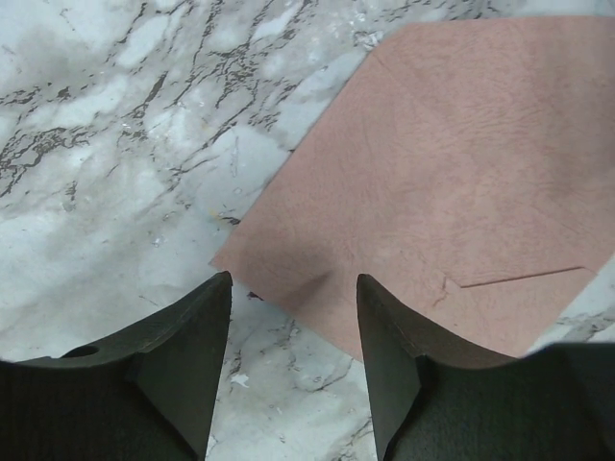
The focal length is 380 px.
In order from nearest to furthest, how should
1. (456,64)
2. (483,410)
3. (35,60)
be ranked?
(483,410) < (35,60) < (456,64)

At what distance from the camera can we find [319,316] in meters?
0.178

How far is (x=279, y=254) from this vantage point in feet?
0.547

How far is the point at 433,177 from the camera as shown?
167 mm

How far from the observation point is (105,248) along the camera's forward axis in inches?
6.10

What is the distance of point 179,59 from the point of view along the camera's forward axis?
0.140 metres

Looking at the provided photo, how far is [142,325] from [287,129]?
3.73 inches

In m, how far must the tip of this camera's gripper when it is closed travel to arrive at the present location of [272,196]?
0.038

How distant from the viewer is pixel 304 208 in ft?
0.533

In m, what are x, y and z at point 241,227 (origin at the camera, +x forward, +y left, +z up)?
(0.161, 0.029, 0.003)

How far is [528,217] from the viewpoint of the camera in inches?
7.04

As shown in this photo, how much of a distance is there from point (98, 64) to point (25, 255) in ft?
0.268

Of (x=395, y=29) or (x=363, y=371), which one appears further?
(x=363, y=371)

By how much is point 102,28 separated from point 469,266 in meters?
0.182

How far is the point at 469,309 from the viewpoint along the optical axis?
0.187 metres

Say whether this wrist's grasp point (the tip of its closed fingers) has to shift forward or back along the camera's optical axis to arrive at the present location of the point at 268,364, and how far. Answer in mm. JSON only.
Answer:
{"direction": "forward", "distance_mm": 33}

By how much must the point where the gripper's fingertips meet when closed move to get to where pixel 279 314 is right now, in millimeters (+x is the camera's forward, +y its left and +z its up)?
(26, 8, -18)

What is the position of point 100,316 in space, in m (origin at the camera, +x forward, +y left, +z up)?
(0.163, 0.092, -0.035)

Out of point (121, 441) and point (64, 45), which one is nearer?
point (121, 441)

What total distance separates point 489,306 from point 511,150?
77 millimetres

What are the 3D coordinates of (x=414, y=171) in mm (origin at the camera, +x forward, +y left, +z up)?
(165, -46, 28)

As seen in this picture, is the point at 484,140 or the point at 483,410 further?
the point at 484,140

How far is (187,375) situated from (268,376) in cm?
9.6

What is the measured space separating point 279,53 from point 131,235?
0.094 meters

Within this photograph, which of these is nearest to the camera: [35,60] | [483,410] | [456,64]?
[483,410]

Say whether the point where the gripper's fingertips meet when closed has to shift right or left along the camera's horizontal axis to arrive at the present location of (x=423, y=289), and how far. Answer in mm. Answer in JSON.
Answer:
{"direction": "right", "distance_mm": 61}

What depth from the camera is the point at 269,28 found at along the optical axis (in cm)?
14.2
